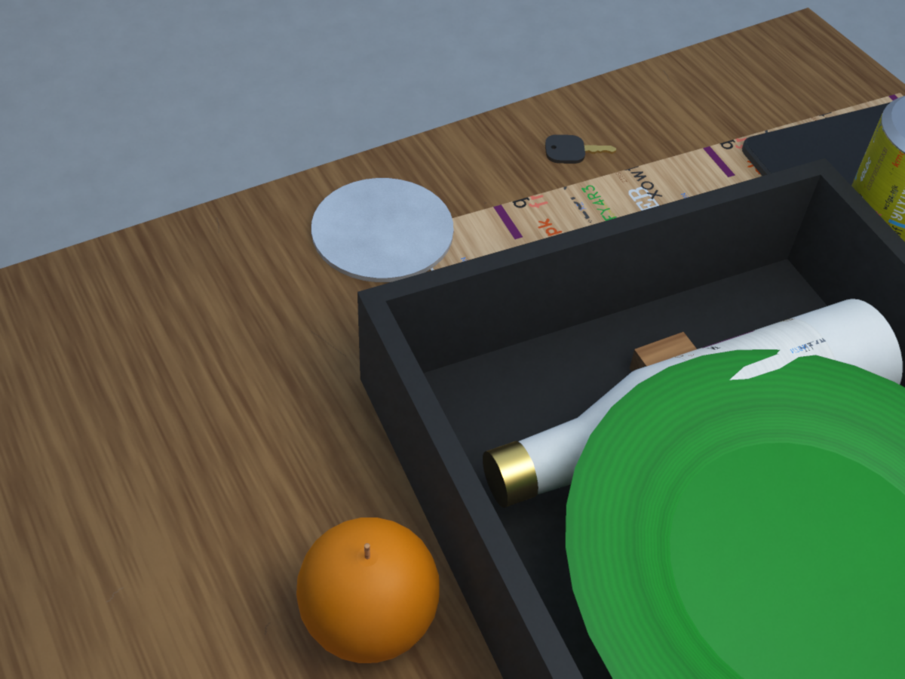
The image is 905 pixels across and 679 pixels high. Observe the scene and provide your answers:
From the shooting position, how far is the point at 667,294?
68.8 centimetres

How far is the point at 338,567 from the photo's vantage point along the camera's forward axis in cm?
49.8

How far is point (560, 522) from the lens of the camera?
582mm

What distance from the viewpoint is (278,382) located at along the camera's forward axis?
25.12 inches

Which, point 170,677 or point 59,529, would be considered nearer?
point 170,677

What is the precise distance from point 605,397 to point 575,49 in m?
1.688

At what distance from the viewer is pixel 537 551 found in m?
0.571

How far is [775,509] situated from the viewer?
0.538m

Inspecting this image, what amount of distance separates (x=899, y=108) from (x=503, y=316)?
9.95 inches

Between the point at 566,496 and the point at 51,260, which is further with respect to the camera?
the point at 51,260

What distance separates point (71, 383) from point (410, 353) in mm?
210

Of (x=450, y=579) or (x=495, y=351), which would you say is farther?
(x=495, y=351)

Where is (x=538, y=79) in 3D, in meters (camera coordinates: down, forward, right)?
(-0.489, 2.086, 0.161)

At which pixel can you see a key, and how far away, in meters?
[571,149], 0.776 meters

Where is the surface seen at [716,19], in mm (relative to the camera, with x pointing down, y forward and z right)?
(-646, 2239, 533)

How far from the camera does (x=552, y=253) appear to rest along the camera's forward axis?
60.9cm

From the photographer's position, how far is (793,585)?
20.22 inches

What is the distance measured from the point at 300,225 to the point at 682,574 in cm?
34.5
